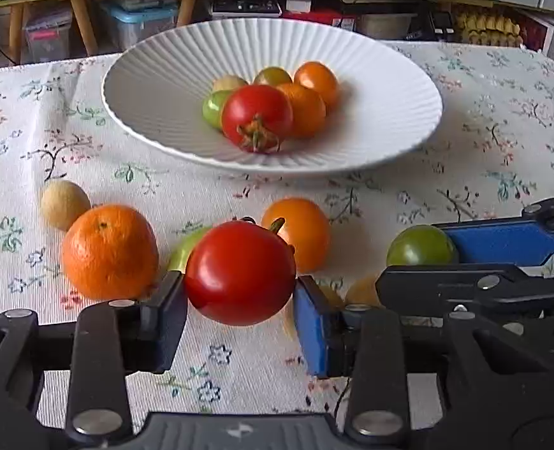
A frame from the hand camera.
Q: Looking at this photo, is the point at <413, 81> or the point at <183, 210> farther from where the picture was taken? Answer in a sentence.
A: The point at <413, 81> is further.
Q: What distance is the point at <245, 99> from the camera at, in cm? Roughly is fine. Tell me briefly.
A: 24cm.
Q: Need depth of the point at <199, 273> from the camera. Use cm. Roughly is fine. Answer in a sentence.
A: It's roughly 15cm from the lens.
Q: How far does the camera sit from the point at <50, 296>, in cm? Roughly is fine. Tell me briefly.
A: Looks like 19cm.
